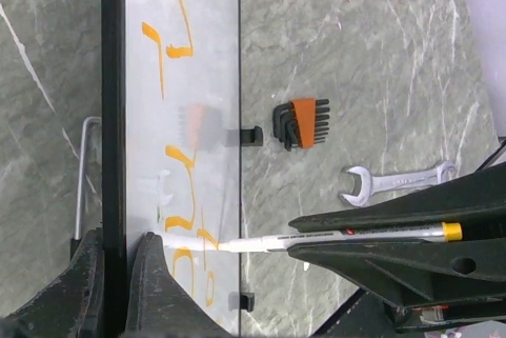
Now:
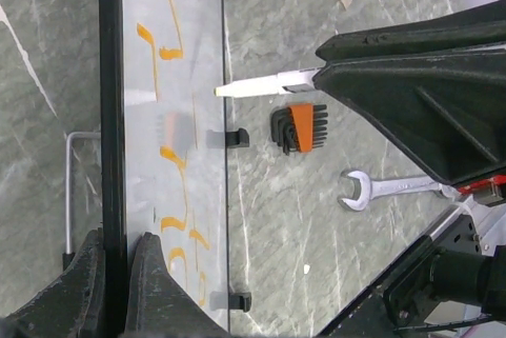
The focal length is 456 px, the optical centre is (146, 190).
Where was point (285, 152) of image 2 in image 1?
[287, 147]
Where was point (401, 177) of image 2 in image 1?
[400, 172]
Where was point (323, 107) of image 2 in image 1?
[325, 102]
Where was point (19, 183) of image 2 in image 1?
[16, 182]
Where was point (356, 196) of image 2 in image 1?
[356, 192]
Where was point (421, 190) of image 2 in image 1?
[419, 184]
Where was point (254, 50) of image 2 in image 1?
[256, 42]
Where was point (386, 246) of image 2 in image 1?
hidden
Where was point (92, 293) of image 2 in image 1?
on the gripper
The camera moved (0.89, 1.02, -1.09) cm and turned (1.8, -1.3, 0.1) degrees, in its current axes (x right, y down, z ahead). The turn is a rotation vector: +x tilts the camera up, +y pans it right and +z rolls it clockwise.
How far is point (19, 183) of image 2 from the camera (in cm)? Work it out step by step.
Match in image 1: (16, 182)
Lens distortion: small
With the camera's turn undone = (16, 182) rotated by (-1.8, 1.3, -0.1) degrees = (27, 197)
Parallax in y = 197 - 183 = 14 px
Pixels from centre = 197 - 190 = 7 px
Depth = (focal length * move down - pixels from centre * move ahead) / parallax = (456 * 1.02 - 7 * (-1.09)) / 14 = (465.12 - (-7.63)) / 14 = 472.75 / 14 = 33.8 cm
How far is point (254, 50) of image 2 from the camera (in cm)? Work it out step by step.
Match in image 1: (256, 42)
Lens distortion: small
With the camera's turn undone = (256, 42) rotated by (-1.8, 1.3, -0.1) degrees = (266, 57)
Parallax in x = 266 - 254 = 12 px
Pixels from centre = 266 - 146 = 120 px
Depth = (focal length * move right - pixels from centre * move ahead) / parallax = (456 * 0.89 - 120 * (-1.09)) / 12 = (405.84 - (-130.8)) / 12 = 536.64 / 12 = 44.7 cm
